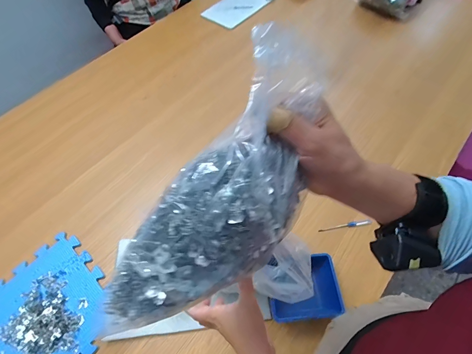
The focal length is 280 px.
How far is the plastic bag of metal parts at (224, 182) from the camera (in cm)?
20.9
